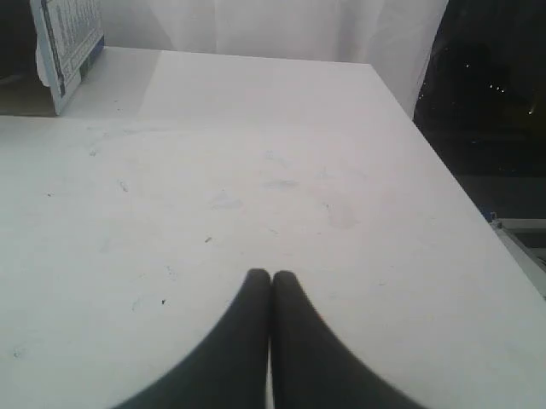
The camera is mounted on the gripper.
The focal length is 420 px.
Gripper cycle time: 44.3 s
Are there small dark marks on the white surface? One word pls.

Yes

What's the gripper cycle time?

The gripper cycle time is 44.3 s.

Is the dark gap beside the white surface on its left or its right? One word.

Right

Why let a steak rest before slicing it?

Resting helps the meat hold on to its juices instead of losing them when it's cut.

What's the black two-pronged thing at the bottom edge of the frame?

It looks like the robot's own gripper, with its two dark fingers close together.

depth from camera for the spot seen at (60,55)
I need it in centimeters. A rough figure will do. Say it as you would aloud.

fifty centimetres

